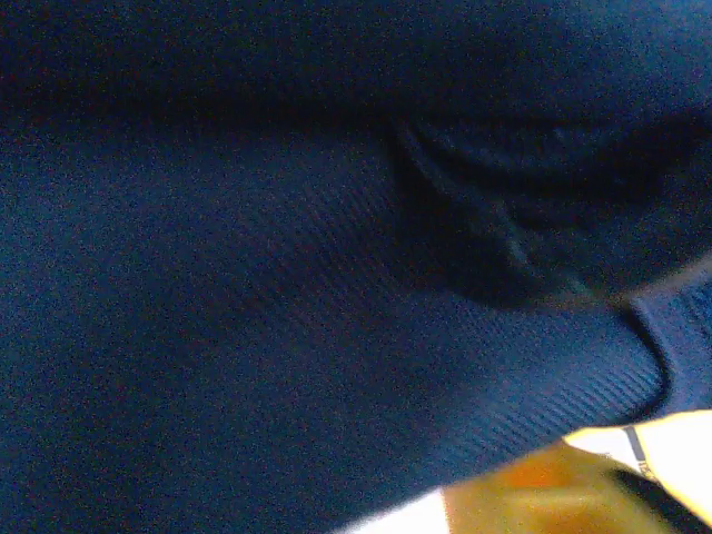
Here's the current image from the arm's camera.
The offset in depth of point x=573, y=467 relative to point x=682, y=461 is -8.1 centimeters.
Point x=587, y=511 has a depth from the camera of 5.6 centimeters.
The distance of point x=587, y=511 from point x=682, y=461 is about 12.5 centimeters.
